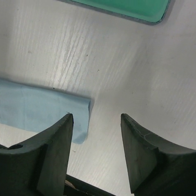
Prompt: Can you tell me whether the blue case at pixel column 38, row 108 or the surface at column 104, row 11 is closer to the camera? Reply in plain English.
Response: Comparing how far the blue case at pixel column 38, row 108 and the surface at column 104, row 11 are from the camera, the nearer is the surface at column 104, row 11.

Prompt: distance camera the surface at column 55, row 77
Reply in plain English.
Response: Looking through the camera, the surface at column 55, row 77 is about 19.2 cm away.

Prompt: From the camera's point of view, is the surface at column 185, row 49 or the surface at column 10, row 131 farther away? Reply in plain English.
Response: Between the surface at column 185, row 49 and the surface at column 10, row 131, the one that lies farther from the camera is the surface at column 10, row 131.

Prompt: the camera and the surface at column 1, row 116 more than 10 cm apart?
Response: Yes

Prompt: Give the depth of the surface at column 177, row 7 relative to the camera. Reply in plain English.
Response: The range from the camera to the surface at column 177, row 7 is 14.9 cm.

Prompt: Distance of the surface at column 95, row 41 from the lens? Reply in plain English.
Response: Seen from the camera, the surface at column 95, row 41 lies at a depth of 17.1 cm.

